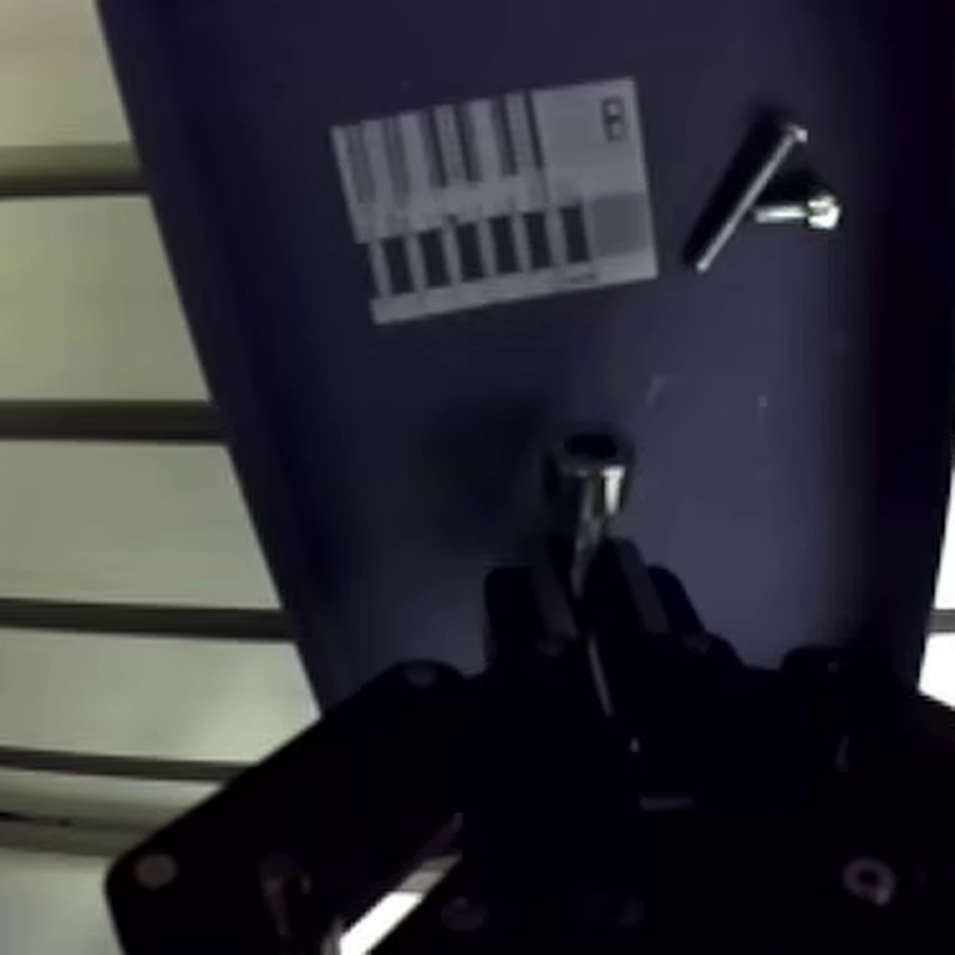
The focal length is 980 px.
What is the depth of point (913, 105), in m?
0.14
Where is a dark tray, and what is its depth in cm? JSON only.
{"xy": [275, 382], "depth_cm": 17.3}
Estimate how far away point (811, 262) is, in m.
0.16
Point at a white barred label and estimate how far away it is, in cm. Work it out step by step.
Location: (491, 201)
Edges: (352, 225), (645, 175)
Apparent size = √((645 − 352)² + (225 − 175)²) = 297 px
Real size ≈ 5.0 cm
Depth = focal length × real size / apparent size = 980 × 5.0 / 297 = 16.5 cm
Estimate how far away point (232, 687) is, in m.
0.22
